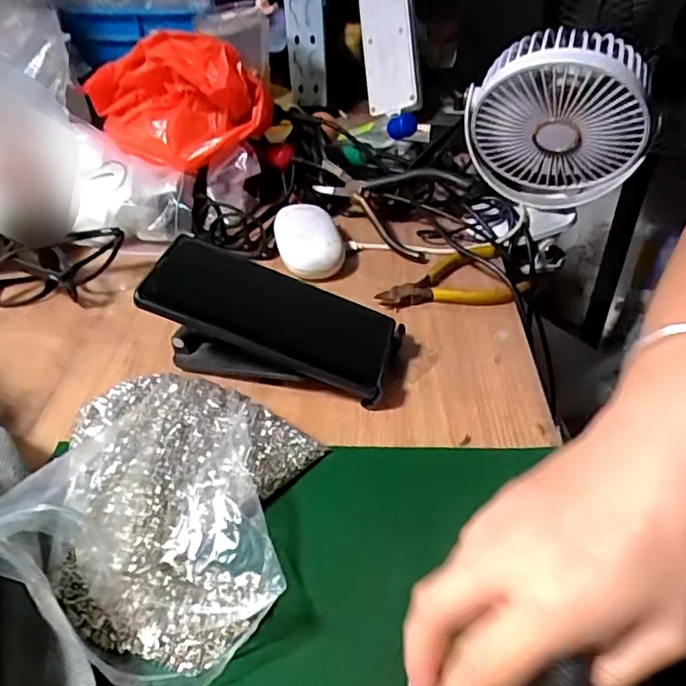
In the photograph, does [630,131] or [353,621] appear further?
[630,131]

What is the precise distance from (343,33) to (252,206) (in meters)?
0.536

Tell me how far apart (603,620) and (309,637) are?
142 mm

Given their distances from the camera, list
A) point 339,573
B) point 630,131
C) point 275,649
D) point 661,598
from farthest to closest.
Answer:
point 630,131 → point 339,573 → point 275,649 → point 661,598

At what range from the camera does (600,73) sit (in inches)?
17.92

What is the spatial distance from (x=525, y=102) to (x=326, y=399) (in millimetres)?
308

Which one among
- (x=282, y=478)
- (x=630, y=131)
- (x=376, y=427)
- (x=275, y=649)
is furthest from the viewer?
(x=630, y=131)

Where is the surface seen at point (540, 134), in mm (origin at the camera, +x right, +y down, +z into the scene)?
(171, -180, 515)

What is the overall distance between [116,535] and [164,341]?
0.163m

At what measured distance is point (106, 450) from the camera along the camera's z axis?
0.326 metres

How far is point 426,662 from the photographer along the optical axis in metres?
0.217

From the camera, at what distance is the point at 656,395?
221 mm

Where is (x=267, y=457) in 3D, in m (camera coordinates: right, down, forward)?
(-0.043, 0.065, 0.336)

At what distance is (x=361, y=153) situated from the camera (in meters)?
0.621

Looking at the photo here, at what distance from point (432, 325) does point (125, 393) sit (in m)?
0.227

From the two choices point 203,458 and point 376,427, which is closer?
point 203,458

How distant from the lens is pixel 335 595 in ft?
0.954

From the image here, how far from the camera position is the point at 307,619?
28.2cm

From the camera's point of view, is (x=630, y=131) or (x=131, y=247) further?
(x=131, y=247)

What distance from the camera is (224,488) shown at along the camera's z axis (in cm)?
31.6

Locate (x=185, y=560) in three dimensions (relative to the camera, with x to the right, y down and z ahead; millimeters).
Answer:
(-77, 106, 290)

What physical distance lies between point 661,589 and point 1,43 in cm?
82.5

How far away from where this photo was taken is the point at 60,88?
0.585 m
